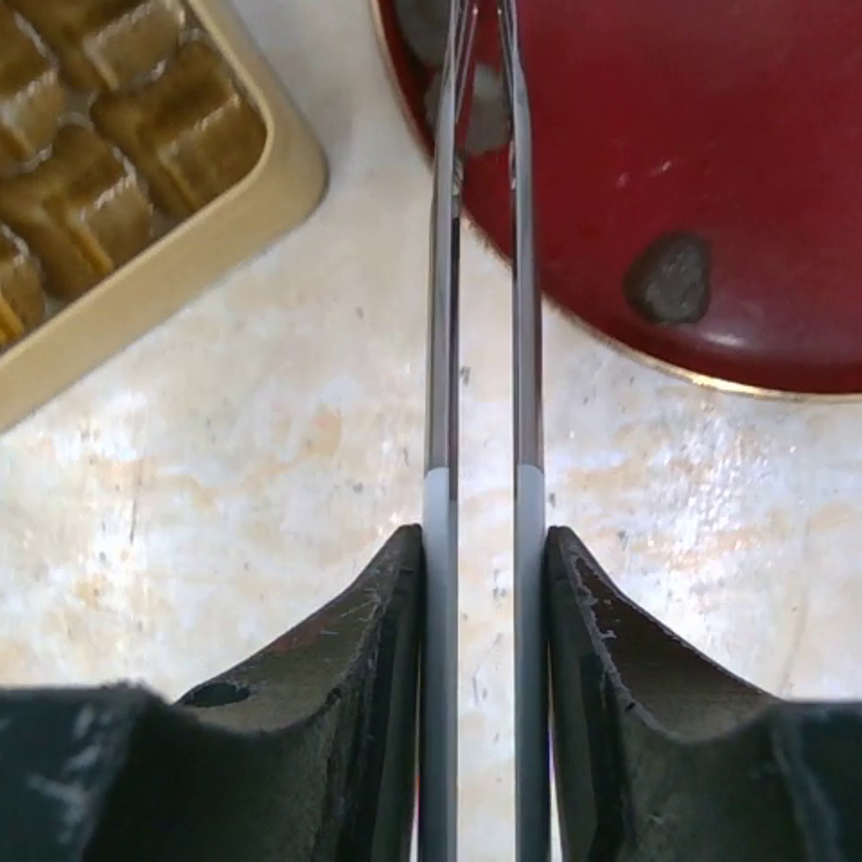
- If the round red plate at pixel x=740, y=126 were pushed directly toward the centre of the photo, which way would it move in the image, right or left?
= left
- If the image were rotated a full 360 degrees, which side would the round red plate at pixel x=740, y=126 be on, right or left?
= right
